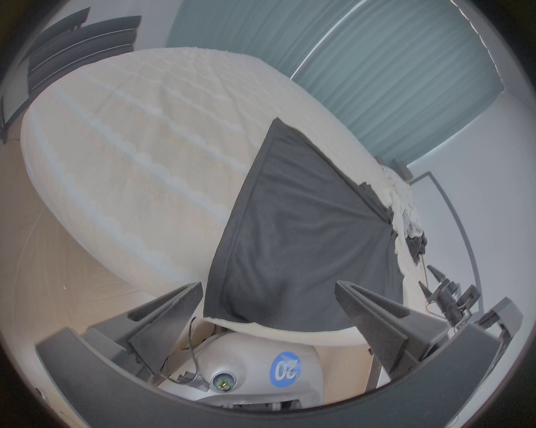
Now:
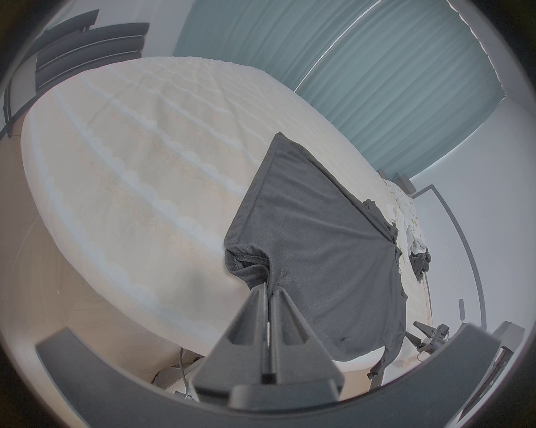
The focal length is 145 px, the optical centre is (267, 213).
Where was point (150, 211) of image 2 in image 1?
[164, 186]
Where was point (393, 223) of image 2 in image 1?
[389, 206]
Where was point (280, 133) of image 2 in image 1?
[277, 118]
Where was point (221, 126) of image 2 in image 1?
[222, 112]
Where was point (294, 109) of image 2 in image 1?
[291, 95]
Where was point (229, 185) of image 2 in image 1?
[233, 164]
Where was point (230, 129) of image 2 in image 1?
[230, 115]
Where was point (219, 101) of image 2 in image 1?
[218, 89]
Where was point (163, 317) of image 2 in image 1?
[177, 281]
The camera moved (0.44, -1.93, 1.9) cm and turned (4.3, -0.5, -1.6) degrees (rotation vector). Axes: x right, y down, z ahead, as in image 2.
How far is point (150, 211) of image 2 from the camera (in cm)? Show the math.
In image 1: (164, 186)
Lens distortion: too large to triangulate
Estimated depth ~ 11.4 cm
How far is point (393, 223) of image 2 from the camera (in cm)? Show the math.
In image 1: (389, 206)
Lens distortion: too large to triangulate
Estimated depth ~ 59.8 cm
